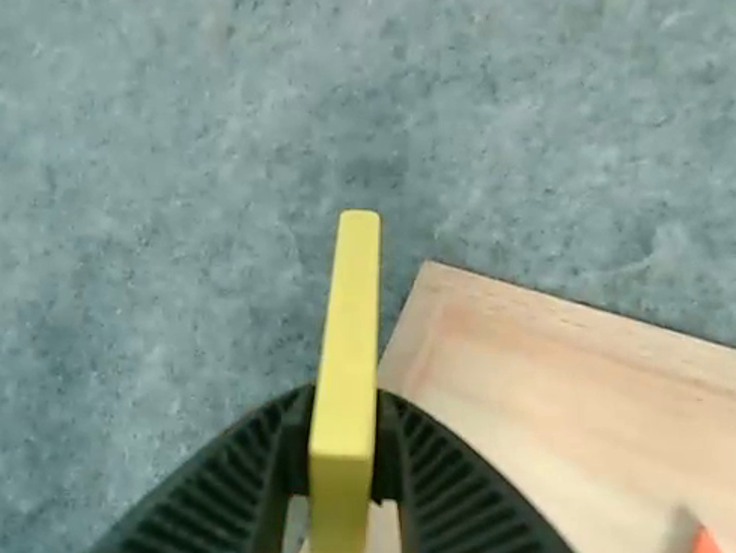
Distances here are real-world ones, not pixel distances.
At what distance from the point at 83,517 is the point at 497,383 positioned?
137 millimetres

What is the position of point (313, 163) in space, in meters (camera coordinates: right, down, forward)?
(-0.018, -0.037, 0.225)

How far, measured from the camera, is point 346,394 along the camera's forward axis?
112 millimetres

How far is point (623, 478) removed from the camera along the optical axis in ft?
0.505

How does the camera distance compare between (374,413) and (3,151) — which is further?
(3,151)

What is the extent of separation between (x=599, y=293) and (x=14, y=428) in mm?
199

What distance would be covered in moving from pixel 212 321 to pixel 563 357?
0.365ft

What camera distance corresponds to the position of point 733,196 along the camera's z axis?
0.167 metres

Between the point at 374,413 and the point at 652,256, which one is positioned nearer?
the point at 374,413

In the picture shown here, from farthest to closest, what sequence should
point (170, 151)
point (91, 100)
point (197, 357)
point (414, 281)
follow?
point (91, 100), point (170, 151), point (197, 357), point (414, 281)

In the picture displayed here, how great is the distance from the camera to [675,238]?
0.169 m

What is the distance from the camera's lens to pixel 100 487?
0.215 metres

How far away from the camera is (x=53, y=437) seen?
0.753ft

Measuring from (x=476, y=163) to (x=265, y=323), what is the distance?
8.1cm

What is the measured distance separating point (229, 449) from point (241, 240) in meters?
0.129

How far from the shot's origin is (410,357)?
7.05 inches

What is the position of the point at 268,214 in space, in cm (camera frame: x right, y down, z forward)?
(-3.3, -2.0, 22.5)

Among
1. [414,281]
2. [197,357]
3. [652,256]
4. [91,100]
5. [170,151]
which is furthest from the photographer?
[91,100]

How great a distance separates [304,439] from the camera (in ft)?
0.370

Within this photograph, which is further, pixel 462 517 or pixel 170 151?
pixel 170 151

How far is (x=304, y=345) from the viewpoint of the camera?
0.664 ft

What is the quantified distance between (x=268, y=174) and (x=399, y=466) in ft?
0.478

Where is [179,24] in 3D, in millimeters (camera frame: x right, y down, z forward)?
(-76, -102, 278)
